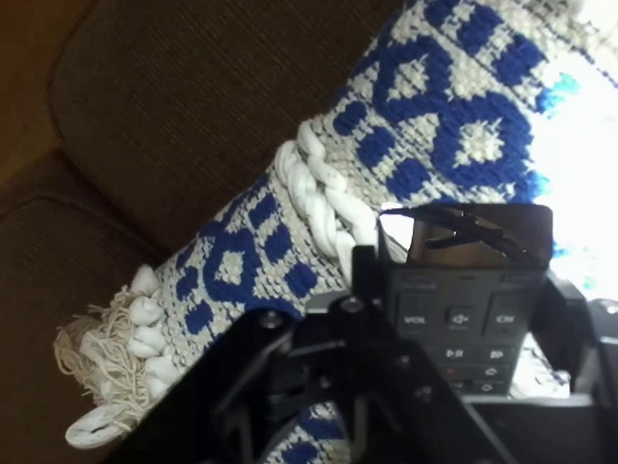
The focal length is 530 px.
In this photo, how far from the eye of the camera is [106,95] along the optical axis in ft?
1.25

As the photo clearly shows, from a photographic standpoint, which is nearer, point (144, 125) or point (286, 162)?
point (286, 162)

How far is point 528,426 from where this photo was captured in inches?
3.48

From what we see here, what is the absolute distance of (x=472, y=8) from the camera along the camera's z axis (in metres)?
0.21

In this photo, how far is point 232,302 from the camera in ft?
0.92

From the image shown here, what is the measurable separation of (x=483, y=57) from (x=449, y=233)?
0.348 feet

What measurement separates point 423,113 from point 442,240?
10.1 centimetres

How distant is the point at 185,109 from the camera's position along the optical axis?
1.181 feet

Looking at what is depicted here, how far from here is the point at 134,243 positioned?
43.3 cm

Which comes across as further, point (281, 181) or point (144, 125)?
point (144, 125)

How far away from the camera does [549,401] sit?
0.10 m

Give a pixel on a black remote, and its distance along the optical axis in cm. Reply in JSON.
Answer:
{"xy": [475, 306], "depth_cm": 14.3}

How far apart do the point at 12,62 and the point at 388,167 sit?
90.5cm

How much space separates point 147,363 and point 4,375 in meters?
0.25

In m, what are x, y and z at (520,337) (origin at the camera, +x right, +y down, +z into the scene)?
(0.062, 0.031, 0.151)

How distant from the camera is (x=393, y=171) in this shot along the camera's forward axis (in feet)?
0.77

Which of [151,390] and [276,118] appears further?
[276,118]

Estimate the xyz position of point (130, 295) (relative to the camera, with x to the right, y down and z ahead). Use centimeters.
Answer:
(-10.2, 3.6, 31.4)
